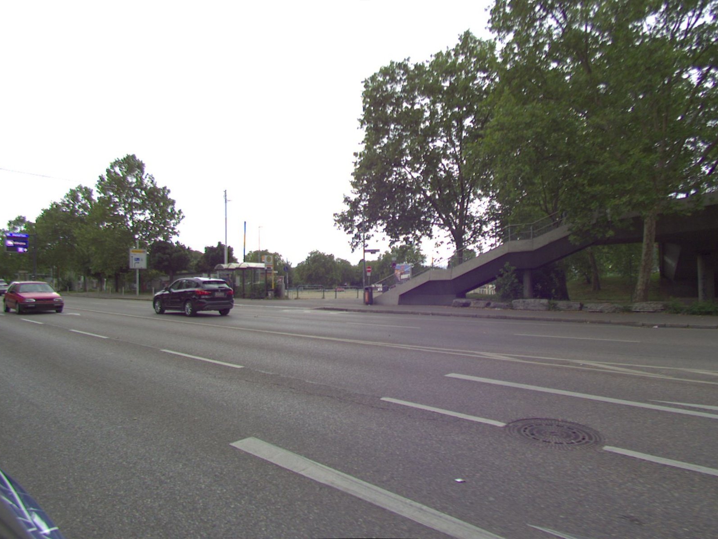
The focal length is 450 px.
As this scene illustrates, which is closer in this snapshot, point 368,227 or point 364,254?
point 364,254

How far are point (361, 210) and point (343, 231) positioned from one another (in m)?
2.21

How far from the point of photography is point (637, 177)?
1526 cm

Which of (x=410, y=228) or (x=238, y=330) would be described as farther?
(x=410, y=228)

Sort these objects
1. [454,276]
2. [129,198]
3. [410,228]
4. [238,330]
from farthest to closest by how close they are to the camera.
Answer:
[129,198], [410,228], [454,276], [238,330]

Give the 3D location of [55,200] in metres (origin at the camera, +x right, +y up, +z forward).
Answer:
(-39.64, 8.74, 59.32)

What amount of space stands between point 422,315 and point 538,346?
11398mm

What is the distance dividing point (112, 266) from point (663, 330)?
47445mm

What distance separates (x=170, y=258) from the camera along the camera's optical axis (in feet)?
145

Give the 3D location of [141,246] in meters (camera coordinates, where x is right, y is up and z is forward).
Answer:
(-21.77, 2.19, 45.33)

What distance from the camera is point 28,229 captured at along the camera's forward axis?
217 feet

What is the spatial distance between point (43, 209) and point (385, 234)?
159ft

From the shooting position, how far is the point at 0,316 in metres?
18.4

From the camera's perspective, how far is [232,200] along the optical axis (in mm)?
38822

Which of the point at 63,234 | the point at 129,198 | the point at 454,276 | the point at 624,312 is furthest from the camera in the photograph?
the point at 63,234

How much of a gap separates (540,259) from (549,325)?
9.89 metres

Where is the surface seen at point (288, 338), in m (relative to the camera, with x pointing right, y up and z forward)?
(-1.67, -1.60, 10.74)

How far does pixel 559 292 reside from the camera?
29.2m

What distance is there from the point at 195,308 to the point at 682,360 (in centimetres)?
1580

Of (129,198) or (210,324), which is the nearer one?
(210,324)

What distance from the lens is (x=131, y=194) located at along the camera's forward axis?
46782 mm

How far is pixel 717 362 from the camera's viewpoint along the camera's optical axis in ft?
24.1

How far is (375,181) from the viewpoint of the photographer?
29.1 m
